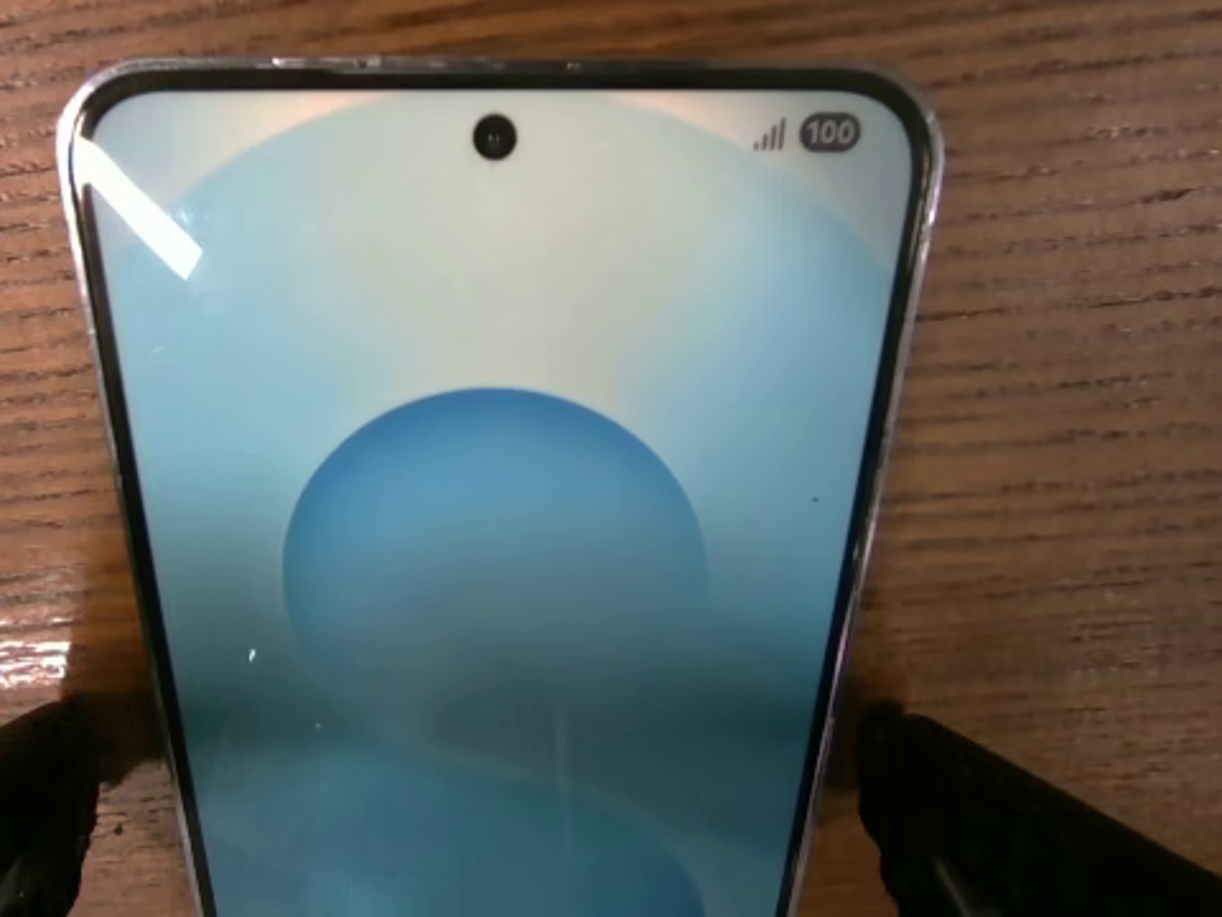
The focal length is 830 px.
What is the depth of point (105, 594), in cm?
8.9
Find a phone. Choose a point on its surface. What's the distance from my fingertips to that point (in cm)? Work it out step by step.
Where the fingertips would meet: pixel (487, 753), depth ≈ 9.5 cm
Phone: pixel (502, 294), depth ≈ 7.0 cm
Forward = object depth − fingertip depth = 7.0 − 9.5 = -2.5 cm
Right of the fingertips ≈ 0.2 cm
Down from the fingertips ≈ -4.8 cm
Straight-line distance = √(forward² + right² + down²) = √((-2.5)² + 0.2² + (-4.8)²) = 5.4 cm
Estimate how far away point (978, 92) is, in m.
0.072
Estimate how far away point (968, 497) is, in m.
0.086
